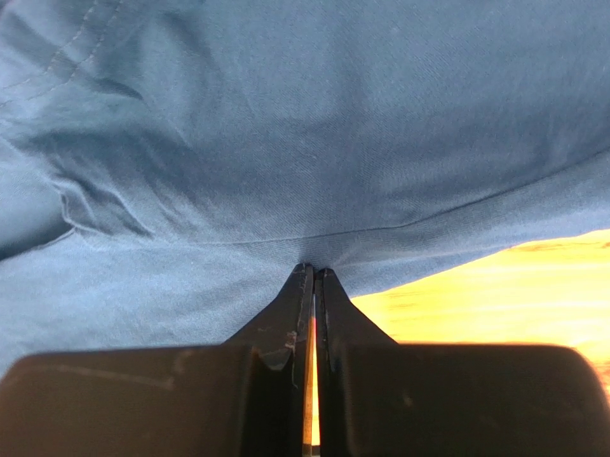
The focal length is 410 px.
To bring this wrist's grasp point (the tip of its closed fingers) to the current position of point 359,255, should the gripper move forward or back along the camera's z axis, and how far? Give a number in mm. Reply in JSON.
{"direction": "forward", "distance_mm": 40}

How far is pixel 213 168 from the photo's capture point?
6.84 inches

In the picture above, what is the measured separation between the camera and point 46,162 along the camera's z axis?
0.17 m

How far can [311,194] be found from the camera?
17.7 centimetres

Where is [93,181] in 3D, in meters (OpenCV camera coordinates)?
(-0.090, -0.020, 0.177)

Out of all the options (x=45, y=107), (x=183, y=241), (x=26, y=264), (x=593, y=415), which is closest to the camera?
(x=593, y=415)

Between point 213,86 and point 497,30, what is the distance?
0.10 meters

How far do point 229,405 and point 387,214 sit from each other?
0.501 ft

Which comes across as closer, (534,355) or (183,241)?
(534,355)

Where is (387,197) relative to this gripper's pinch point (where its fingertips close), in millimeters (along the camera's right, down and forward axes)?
(32, -30, 26)

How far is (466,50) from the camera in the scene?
5.53 inches

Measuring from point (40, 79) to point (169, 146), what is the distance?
50mm

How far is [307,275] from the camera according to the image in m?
0.13

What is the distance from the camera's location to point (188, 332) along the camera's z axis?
0.792 ft

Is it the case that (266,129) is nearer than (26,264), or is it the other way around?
(266,129)

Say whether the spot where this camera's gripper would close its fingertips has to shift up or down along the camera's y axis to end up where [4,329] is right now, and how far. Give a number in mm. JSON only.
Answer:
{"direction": "down", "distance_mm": 47}

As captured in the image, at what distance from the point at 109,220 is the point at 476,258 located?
0.17 m

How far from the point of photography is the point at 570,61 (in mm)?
142

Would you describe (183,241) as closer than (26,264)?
Yes

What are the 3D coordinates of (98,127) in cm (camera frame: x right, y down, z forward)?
(-8.3, -4.1, 16.7)

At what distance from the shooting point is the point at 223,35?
0.14 m

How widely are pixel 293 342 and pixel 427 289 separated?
166 mm

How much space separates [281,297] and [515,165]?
0.382 ft

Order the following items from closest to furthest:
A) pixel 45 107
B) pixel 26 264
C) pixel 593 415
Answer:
pixel 593 415
pixel 45 107
pixel 26 264

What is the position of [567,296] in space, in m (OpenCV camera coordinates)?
(0.152, 0.040, 0.231)

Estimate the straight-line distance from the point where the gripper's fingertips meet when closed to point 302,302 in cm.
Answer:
4.3

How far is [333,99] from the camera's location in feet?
0.51
